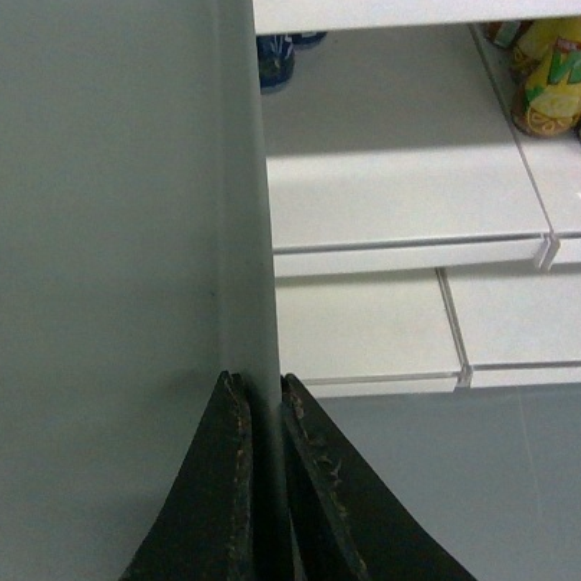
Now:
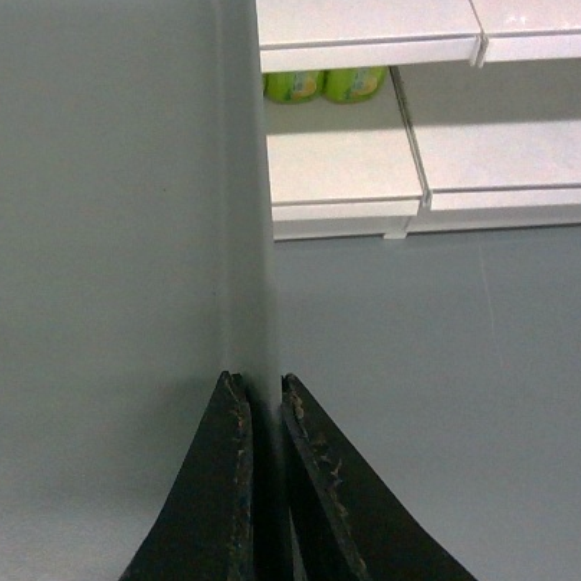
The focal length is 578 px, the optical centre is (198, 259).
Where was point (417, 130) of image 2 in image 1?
[455, 285]
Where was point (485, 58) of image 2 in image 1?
[554, 260]
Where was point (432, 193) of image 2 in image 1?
[472, 369]
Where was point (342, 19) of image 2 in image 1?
[377, 205]
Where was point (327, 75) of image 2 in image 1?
hidden
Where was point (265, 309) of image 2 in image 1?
on the gripper
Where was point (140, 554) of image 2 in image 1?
on the gripper
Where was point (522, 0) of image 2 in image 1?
out of view
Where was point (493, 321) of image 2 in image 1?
[544, 509]
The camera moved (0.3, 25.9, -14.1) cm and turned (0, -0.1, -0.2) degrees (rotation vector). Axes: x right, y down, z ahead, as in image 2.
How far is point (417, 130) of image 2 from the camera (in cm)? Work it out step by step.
Match in image 1: (455, 285)
Lens distortion: small
Without the rotation = (455, 285) rotated by (0, 0.1, 0.2) degrees = (456, 286)
Disparity in y = 286 - 130 = 156 px
Pixels from centre = 286 - 259 = 27 px
Depth = (focal length × move down - pixels from centre × move ahead) / disparity = (578 × 25.9 - 27 × (-14.1)) / 156 = (14970.2 - (-380.7)) / 156 = 15350.9 / 156 = 98.4 cm
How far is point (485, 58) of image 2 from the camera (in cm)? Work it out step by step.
Match in image 1: (554, 260)
Lens distortion: small
Without the rotation = (554, 260) rotated by (0, 0.1, 0.2) degrees = (555, 261)
Disparity in y = 261 - 58 = 203 px
Pixels from centre = 261 - 259 = 2 px
Depth = (focal length × move down - pixels from centre × move ahead) / disparity = (578 × 25.9 - 2 × (-14.1)) / 203 = (14970.2 - (-28.2)) / 203 = 14998.4 / 203 = 73.9 cm
